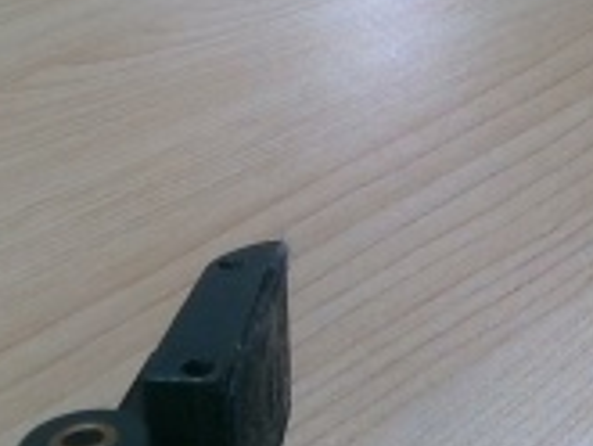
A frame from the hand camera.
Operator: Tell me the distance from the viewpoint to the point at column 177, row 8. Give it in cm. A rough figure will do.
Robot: 30 centimetres
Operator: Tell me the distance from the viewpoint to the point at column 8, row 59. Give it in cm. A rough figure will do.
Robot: 29 centimetres
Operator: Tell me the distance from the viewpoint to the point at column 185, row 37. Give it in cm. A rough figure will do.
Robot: 29 centimetres
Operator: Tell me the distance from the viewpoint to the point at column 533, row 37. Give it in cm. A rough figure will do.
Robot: 27 centimetres
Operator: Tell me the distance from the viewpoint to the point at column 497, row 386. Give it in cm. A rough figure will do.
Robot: 18 centimetres
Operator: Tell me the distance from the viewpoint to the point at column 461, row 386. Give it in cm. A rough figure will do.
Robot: 18 centimetres
